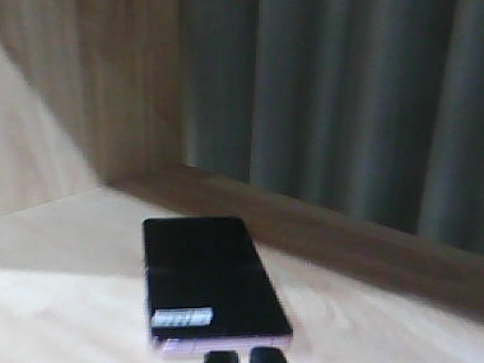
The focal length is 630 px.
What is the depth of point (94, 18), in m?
0.488
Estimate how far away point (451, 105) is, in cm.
50.2
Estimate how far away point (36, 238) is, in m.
0.461
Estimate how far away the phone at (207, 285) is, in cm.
39.1
